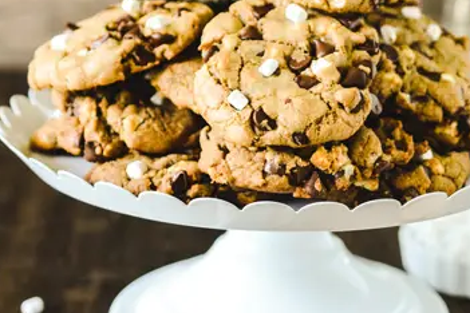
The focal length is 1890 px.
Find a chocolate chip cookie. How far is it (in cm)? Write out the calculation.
Position in the image: (309, 162)
Edge pixels: (202, 167), (411, 157)
Size in pixels = √((411 − 202)² + (167 − 157)²) = 209 px
Physical size ≈ 8.6 cm
Depth = focal length × physical size ÷ size in pixels = 1890 × 8.6 ÷ 209 = 77.8 cm
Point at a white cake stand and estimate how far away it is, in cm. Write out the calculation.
Position in the image: (284, 290)
Edge pixels: (3, 142), (445, 306)
Size in pixels = √((445 − 3)² + (306 − 142)²) = 471 px
Physical size ≈ 20.8 cm
Depth = focal length × physical size ÷ size in pixels = 1890 × 20.8 ÷ 471 = 83.5 cm
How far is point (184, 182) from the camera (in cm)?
79.0
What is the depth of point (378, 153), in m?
0.788
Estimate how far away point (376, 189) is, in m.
0.795
